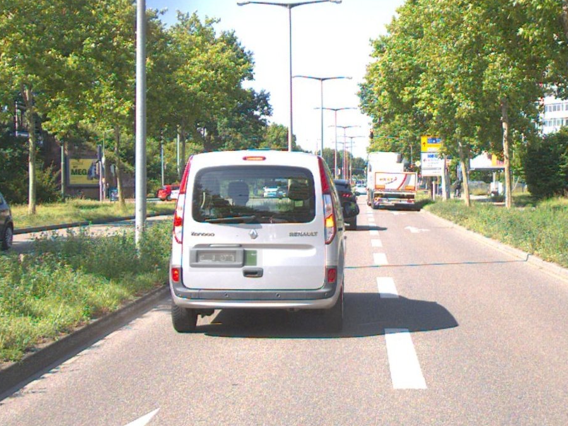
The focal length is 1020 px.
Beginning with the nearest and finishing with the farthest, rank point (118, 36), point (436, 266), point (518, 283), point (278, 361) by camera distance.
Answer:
point (278, 361) < point (518, 283) < point (436, 266) < point (118, 36)

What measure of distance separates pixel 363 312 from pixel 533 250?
9901mm

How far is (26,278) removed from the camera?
35.9ft

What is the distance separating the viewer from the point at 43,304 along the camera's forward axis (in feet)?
33.8

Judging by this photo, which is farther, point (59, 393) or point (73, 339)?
point (73, 339)

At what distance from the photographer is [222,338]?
997 centimetres

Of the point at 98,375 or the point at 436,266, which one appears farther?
the point at 436,266

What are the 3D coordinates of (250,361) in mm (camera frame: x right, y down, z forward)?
(-283, 1202, 8720)

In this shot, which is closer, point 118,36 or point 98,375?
point 98,375

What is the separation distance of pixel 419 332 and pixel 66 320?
11.2ft

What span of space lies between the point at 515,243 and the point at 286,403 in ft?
55.8

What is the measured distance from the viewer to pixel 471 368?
8.25 metres

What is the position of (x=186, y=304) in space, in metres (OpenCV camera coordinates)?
(-0.89, 0.79, 9.38)

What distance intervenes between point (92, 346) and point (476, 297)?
5.92m

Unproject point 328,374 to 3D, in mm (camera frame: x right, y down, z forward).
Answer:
(355, 1222, 8124)

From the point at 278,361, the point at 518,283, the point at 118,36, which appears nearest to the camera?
the point at 278,361

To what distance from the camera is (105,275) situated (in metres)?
13.0

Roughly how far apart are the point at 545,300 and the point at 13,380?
756 centimetres

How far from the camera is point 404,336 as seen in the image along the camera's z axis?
1012cm

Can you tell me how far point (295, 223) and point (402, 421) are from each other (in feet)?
10.4

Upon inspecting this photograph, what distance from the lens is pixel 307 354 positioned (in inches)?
361

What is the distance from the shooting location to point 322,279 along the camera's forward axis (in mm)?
9381

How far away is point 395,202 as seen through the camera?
60.2 metres
